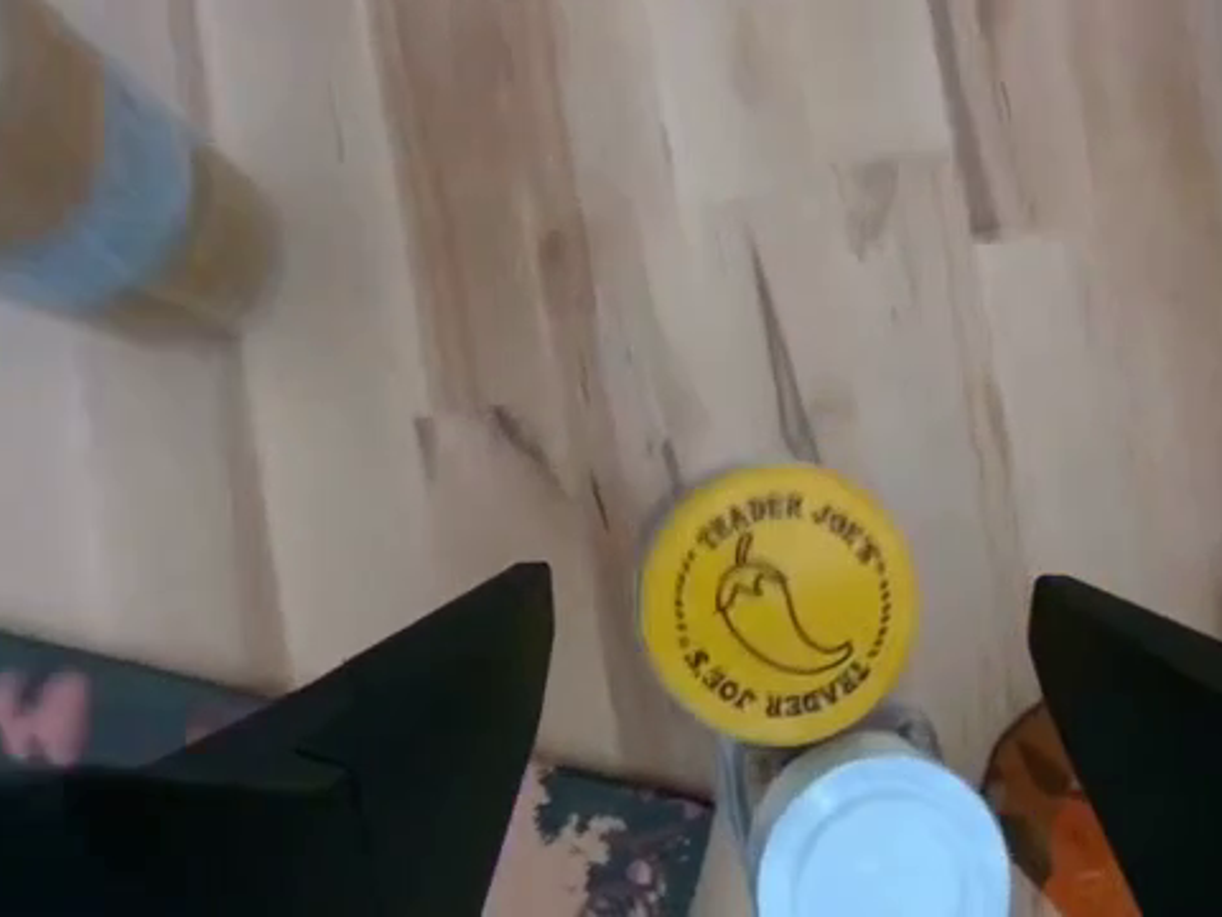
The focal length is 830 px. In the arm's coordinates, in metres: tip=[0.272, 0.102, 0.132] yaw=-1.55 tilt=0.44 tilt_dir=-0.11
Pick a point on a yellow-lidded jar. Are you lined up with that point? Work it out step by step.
Yellow-lidded jar: at (775, 589)
Where the gripper would land: (772, 587)
Offset right in the image ≈ 0.001 m
Offset up in the image ≈ -0.001 m
Image right, in the arm's axes = (cos(yaw), sin(yaw)) = (cos(-1.55), sin(-1.55)) = (0.021, -1.000)
Image up, in the arm's axes = (-sin(yaw), cos(yaw)) = (1.000, 0.021)
Move = offset right × image right + offset up × image up = 0.001 × (0.021, -1.000) + (-0.001) × (1.000, 0.021) = (-0.001, -0.001) m
New position = tip + move = (0.272, 0.102) + (-0.001, -0.001) = (0.271, 0.101) m
Distance to move = √((-0.001)² + (-0.001)²) = 0.001 m
Lined up (within 0.02 m)? 0.001 < 0.02, so yes
